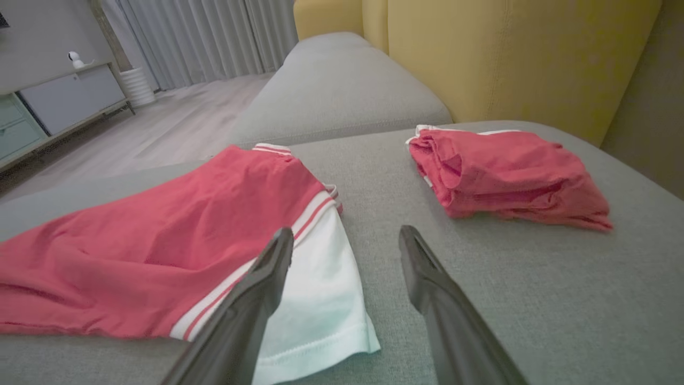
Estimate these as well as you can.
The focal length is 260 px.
the yellow backrest at pixel <512, 59> z-depth = 18.1 inches.
nearer of the white sleeve at pixel <316, 299> and the spot at <235, 24> = The white sleeve at pixel <316, 299>.
the spot at <149, 158> camera range = 61.1 inches.
